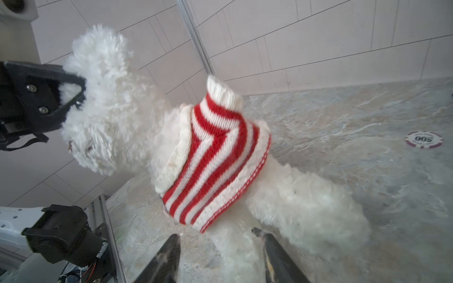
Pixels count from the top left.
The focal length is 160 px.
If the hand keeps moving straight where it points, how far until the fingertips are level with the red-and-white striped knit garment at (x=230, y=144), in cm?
I'd say 5.5 centimetres.
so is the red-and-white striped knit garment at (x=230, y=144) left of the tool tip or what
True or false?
False
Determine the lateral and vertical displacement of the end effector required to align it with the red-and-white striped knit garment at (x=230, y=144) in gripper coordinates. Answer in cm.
Shift 1.1 centimetres to the right and 3.5 centimetres up.
